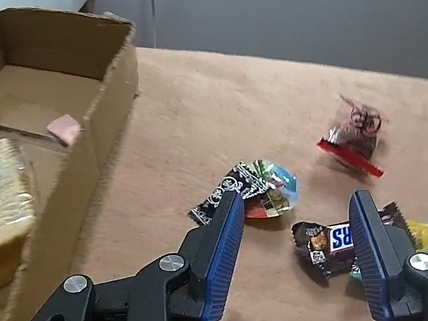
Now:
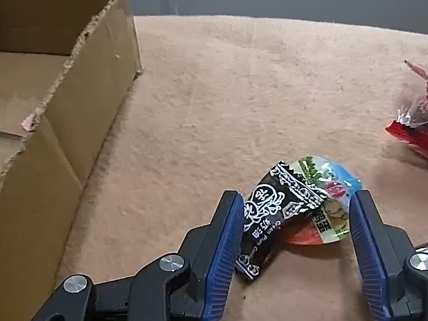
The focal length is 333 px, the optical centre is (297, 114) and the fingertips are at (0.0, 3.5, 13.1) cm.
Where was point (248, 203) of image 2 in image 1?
[218, 188]
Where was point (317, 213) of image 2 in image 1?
[263, 196]
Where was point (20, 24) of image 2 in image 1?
[38, 45]
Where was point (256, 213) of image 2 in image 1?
[223, 195]
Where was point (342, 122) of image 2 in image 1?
[287, 138]
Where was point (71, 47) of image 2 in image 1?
[101, 75]
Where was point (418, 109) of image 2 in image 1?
[342, 130]
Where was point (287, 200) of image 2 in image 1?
[244, 187]
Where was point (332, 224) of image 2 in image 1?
[274, 205]
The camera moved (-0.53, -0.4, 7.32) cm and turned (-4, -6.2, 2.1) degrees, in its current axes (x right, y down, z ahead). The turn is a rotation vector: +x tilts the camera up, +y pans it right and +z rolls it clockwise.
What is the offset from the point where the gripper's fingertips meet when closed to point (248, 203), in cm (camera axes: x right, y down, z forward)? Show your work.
Same point in image 1: (218, 188)
Lens distortion: small
Corrected for the turn = (218, 188) rotated by (4, 6.2, -2.1) degrees = (258, 165)
Parallax in y = 165 - 203 = -38 px
Pixels from centre = 165 - 114 = 51 px
Depth = (focal length × move down - pixels from centre × move ahead) / parallax = (333 × (-0.4) - 51 × 7.32) / (-38) = (-133.2 - 373.32) / (-38) = -506.52 / (-38) = 13.3 cm
Right of the camera ≈ -2.0 cm
Down from the camera ≈ 3.7 cm
From the fingertips = (right, down, depth) - fingertips = (-2.0, 3.7, 13.3) - (0.0, 3.5, 13.1) = (-2.0, 0.2, 0.2) cm
Would closing now pinch that exact spot? yes
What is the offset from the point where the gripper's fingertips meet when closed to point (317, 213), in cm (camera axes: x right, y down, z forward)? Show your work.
Same point in image 1: (263, 196)
Lens distortion: small
Corrected for the turn = (263, 196) rotated by (4, 6.2, -2.1) degrees = (302, 172)
Parallax in y = 172 - 213 = -41 px
Pixels from centre = 172 - 114 = 58 px
Depth = (focal length × move down - pixels from centre × move ahead) / parallax = (333 × (-0.4) - 58 × 7.32) / (-41) = (-133.2 - 424.56) / (-41) = -557.76 / (-41) = 13.6 cm
Right of the camera ≈ 0.9 cm
Down from the camera ≈ 4.2 cm
From the fingertips = (right, down, depth) - fingertips = (0.9, 4.2, 13.6) - (0.0, 3.5, 13.1) = (0.9, 0.7, 0.5) cm
Would closing now pinch that exact spot? yes
